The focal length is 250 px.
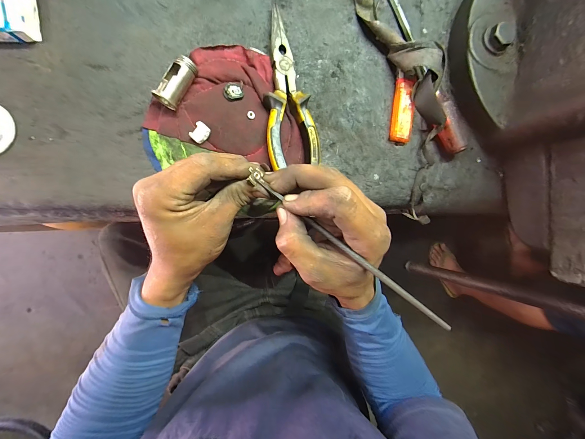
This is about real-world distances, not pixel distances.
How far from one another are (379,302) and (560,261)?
0.19 metres

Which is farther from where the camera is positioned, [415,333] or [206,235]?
[415,333]

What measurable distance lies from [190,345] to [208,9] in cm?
48.5

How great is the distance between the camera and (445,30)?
0.984 feet

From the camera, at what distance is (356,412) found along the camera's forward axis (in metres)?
0.27

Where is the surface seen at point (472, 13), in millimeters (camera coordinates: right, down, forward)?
(195, -224, 270)

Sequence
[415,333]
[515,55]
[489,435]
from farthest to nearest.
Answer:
[489,435] > [415,333] > [515,55]

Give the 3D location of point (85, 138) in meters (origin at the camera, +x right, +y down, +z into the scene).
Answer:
(-0.205, -0.081, 0.247)

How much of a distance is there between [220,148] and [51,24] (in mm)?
195

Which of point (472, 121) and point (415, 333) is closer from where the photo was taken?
point (472, 121)

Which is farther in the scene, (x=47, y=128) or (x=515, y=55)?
(x=515, y=55)

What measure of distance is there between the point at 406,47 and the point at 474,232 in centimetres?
145.0

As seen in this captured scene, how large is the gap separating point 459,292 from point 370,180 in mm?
1253

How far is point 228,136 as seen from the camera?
25.1cm

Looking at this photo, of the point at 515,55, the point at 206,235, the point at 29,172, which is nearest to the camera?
the point at 206,235

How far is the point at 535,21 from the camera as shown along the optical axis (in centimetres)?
25.2

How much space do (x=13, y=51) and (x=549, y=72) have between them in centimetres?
51.4

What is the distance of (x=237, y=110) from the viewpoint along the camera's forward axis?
0.812 feet

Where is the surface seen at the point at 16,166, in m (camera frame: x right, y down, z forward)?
(-0.266, -0.051, 0.240)

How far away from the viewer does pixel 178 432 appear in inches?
9.68

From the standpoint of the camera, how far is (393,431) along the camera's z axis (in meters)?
0.27

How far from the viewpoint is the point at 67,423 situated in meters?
0.25

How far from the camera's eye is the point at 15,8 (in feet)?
0.73
